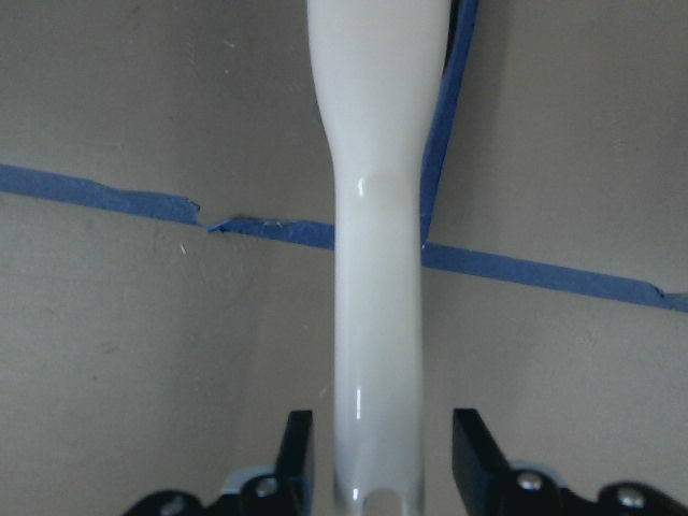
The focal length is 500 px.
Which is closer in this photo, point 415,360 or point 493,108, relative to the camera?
point 415,360

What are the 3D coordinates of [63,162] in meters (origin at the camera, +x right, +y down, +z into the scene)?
(-0.105, -0.034, 0.181)

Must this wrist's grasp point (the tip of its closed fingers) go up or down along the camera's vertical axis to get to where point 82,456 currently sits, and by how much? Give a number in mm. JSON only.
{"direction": "down", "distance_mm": 24}

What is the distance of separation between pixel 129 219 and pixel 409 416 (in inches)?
5.01

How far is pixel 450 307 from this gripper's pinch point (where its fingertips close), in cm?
6.5

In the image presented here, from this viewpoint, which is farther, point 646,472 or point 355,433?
point 646,472

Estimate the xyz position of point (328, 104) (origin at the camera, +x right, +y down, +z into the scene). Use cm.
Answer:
(-0.6, -4.0, 13.2)

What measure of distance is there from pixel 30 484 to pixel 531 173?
242mm

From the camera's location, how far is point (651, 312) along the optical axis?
209mm

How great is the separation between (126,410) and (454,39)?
19.3cm

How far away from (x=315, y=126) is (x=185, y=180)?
5.2 cm

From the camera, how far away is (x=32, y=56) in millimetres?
173

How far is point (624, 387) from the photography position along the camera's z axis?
0.216 m

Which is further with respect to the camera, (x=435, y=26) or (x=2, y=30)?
(x=2, y=30)

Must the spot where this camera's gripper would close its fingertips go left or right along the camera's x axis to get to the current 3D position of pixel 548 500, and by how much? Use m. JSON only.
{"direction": "right", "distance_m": 0.031}

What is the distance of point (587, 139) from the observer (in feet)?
0.629

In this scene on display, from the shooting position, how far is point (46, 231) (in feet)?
0.610

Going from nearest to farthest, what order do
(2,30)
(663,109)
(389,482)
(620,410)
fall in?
1. (389,482)
2. (2,30)
3. (663,109)
4. (620,410)

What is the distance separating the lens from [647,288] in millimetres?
207

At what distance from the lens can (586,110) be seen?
189mm

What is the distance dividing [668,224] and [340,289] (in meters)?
0.150

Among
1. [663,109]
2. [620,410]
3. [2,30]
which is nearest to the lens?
[2,30]

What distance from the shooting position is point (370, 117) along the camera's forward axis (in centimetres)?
13.0

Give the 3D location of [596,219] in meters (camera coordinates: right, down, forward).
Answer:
(0.099, -0.014, 0.199)

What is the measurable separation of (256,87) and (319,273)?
73 millimetres

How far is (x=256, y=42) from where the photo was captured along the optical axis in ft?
0.581

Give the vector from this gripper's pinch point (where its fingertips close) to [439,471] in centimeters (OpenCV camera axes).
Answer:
(2.8, 3.5, 5.9)
